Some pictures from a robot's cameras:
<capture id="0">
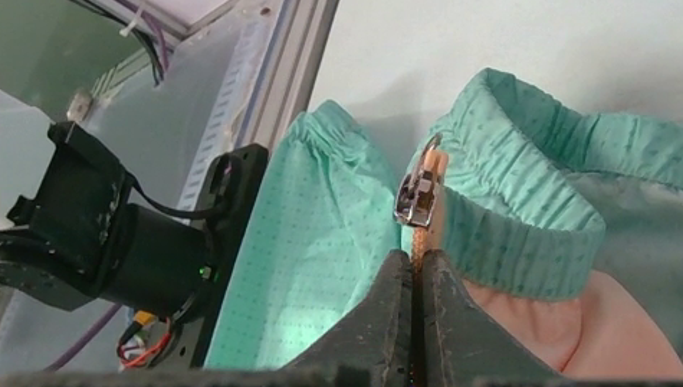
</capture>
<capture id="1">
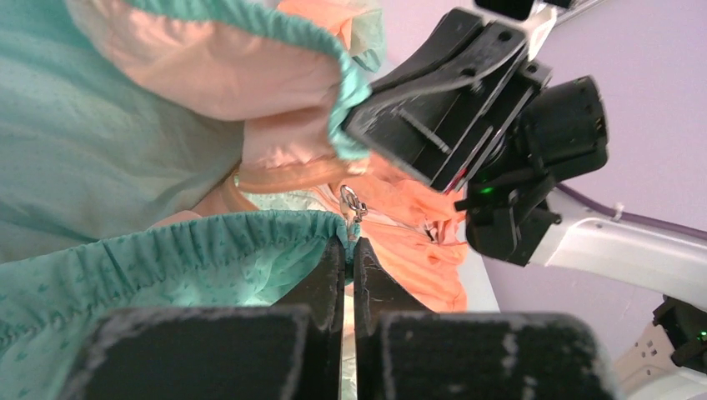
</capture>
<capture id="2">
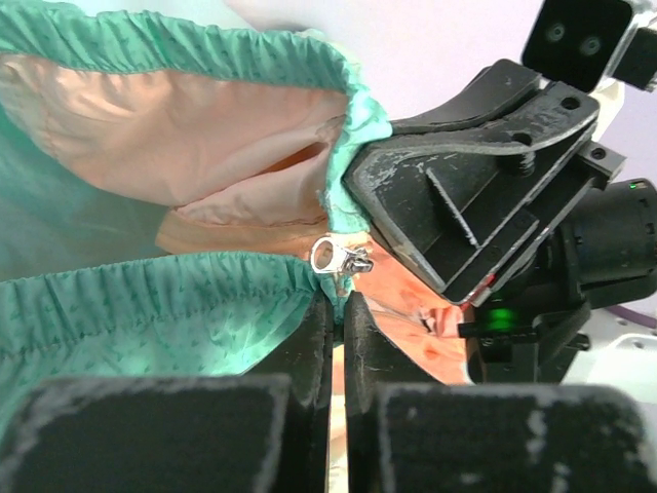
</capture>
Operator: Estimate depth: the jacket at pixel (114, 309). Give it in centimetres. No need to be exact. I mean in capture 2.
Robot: Approx. 17 cm
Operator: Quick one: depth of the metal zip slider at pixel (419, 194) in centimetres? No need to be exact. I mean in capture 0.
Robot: Approx. 14 cm
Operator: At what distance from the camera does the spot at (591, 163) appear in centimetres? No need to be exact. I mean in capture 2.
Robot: Approx. 18 cm
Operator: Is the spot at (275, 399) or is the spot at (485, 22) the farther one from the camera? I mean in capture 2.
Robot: The spot at (485, 22)
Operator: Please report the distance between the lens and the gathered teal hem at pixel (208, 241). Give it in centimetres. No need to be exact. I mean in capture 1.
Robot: Approx. 16 cm
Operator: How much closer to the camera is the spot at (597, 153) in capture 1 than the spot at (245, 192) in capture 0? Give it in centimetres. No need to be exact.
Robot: 17 cm
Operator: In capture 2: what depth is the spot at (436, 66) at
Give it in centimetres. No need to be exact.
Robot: Approx. 80 cm
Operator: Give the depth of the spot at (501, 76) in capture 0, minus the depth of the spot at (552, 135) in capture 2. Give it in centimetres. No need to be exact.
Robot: 6 cm
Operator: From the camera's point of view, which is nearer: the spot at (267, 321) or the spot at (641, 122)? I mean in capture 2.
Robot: The spot at (267, 321)
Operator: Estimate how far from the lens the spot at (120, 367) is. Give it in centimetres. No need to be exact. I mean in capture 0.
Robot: Approx. 48 cm
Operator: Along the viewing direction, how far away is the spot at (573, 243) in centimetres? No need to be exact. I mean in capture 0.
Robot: Approx. 16 cm
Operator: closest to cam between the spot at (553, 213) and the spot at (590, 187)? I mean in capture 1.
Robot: The spot at (553, 213)
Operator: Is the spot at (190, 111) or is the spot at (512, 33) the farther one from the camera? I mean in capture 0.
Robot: The spot at (190, 111)
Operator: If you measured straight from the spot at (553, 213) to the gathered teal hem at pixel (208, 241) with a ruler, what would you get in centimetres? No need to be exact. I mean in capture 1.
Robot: Approx. 27 cm
